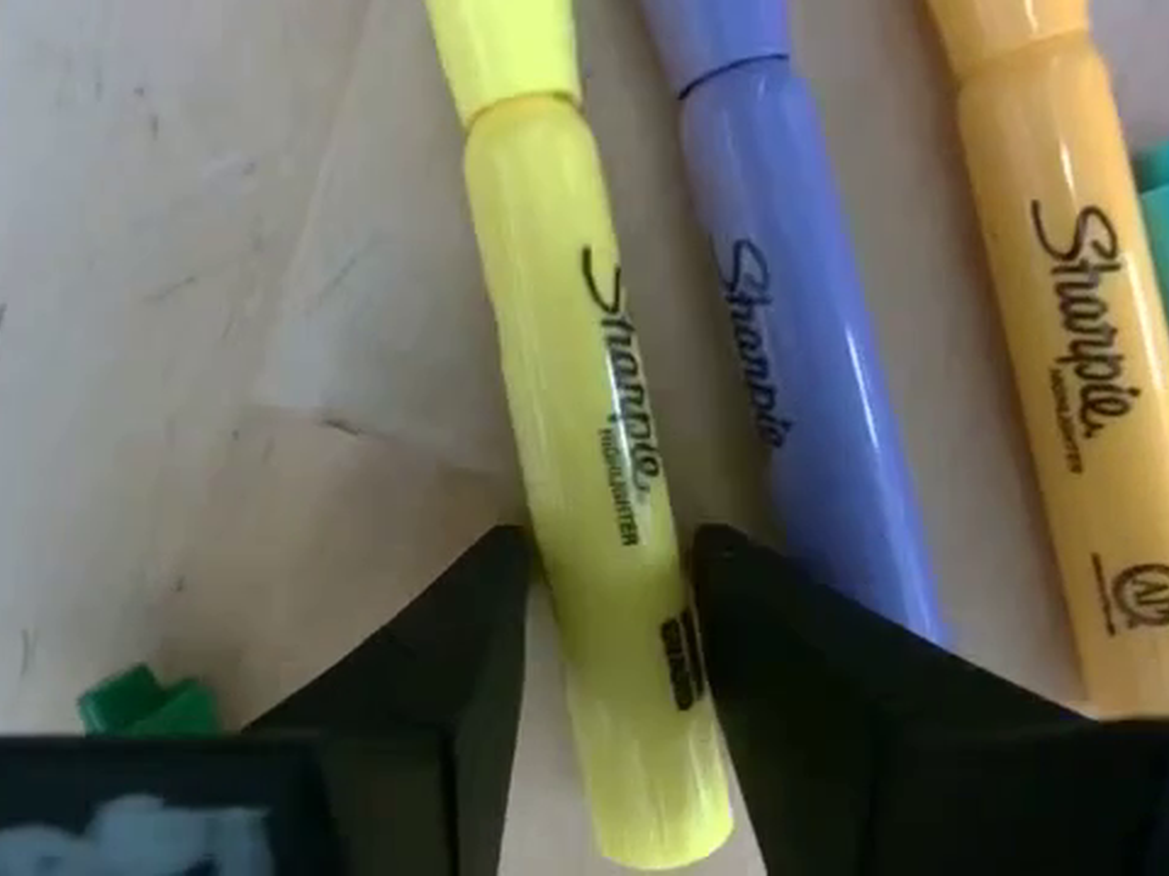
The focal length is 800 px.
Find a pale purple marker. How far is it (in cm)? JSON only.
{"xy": [761, 171], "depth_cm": 9.6}
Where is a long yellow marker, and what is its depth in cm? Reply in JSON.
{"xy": [583, 417], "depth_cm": 9.3}
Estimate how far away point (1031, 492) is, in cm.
11.5
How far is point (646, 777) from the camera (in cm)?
9.6
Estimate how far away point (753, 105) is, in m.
0.10
